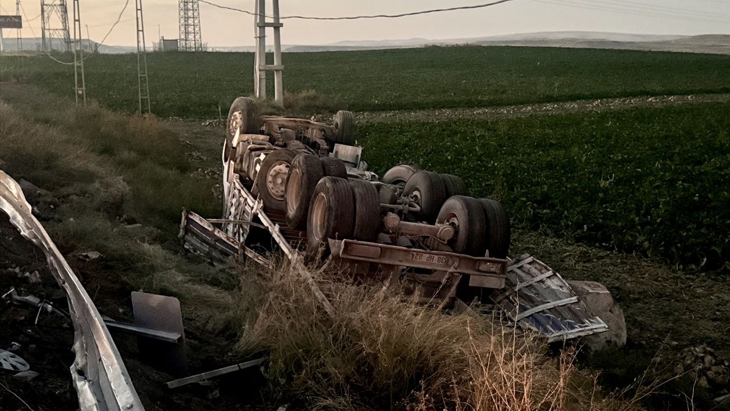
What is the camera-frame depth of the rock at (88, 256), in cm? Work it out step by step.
Opposite edges: (77, 257), (100, 253)
True size across the line of sight ~ 24.2 cm
Size in the image = sqrt((100 - 77)**2 + (257 - 253)**2) = 23 px
Focal length ~ 700 px
Depth = focal length * true size / size in the image = 700 * 24.2 / 23 = 736.5 cm
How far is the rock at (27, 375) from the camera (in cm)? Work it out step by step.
Opposite edges: (14, 377), (38, 373)
True size across the line of sight ~ 15.0 cm
Size in the image = sqrt((38 - 14)**2 + (377 - 373)**2) = 24 px
Depth = focal length * true size / size in the image = 700 * 15.0 / 24 = 437.5 cm
